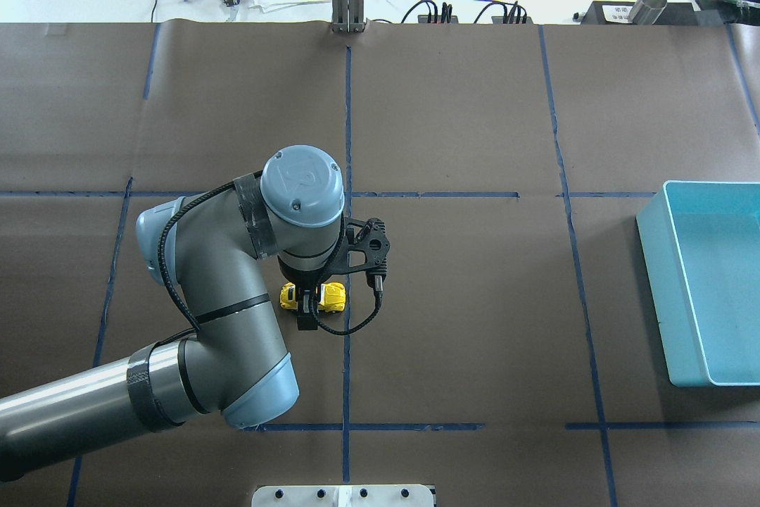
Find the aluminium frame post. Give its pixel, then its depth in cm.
(340, 12), 98.7 cm
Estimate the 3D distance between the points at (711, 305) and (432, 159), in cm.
53.2
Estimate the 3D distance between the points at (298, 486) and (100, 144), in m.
0.711
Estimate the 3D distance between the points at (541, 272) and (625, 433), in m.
0.279
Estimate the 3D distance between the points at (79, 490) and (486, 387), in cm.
62.9
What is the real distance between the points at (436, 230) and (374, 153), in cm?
19.5
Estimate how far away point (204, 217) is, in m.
0.445
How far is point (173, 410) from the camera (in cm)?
44.4
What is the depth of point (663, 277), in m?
0.795
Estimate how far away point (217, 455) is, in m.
0.739
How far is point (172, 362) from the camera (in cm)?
44.5
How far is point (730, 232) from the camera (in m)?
0.875
